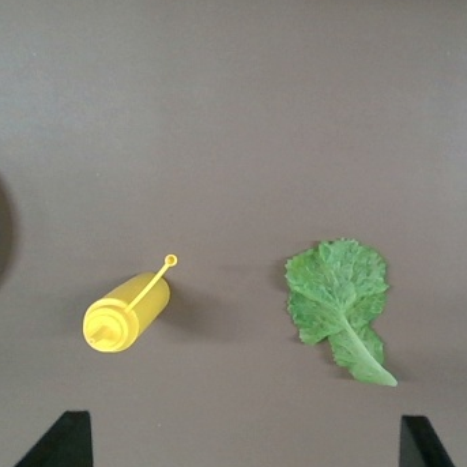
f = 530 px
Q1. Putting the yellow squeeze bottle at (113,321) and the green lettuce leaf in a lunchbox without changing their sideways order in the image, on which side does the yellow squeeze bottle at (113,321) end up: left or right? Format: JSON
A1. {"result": "left"}

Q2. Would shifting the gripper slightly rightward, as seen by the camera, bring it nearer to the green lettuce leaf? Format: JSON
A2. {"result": "yes"}

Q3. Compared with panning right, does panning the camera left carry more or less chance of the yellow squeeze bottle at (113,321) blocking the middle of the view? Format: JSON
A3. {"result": "more"}

